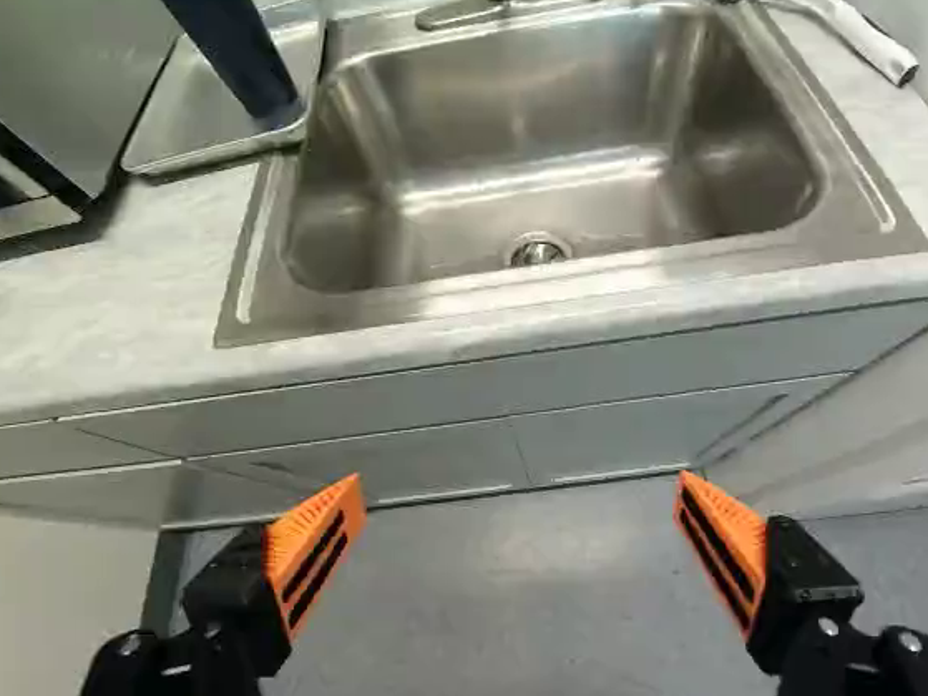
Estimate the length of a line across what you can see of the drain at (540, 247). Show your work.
Real span ≈ 7.9 cm
Opposite edges: (514, 251), (566, 245)
Span in pixels = √((566 - 514)² + (251 - 245)²) = 52 px
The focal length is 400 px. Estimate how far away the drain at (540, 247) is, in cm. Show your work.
Depth = focal length · real span / span in pixels = 400 · 7.9 / 52 = 60.8 cm
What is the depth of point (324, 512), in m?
0.149
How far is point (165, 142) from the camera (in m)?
0.419
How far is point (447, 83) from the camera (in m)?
0.513
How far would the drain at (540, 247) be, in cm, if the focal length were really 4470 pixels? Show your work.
Depth = focal length · real span / span in pixels = 4470 · 7.9 / 52 = 679.1 cm
